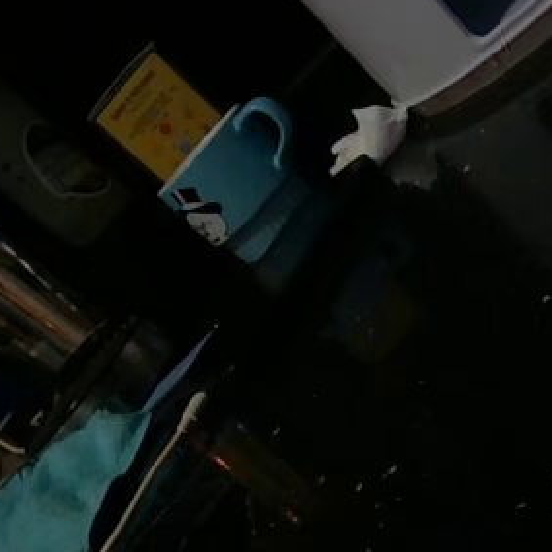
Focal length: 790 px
Which is nearer to us in this shot, the blue mug at <234, 172> or the teal cloth at <22, 537>? Tell me briefly. Answer: The teal cloth, I think.
Set the gripper width for the blue mug at <234, 172>: how wide is it? Tell me briefly. Answer: That'd be about 5.7 cm.
length the blue mug at <234, 172> please
Tell me briefly. Answer: Somewhere around 10.3 cm.
If you stretched a string from the blue mug at <234, 172> straight to the teal cloth at <22, 537>, how long would it be? Tell me briefly. Answer: approx 26.9 cm
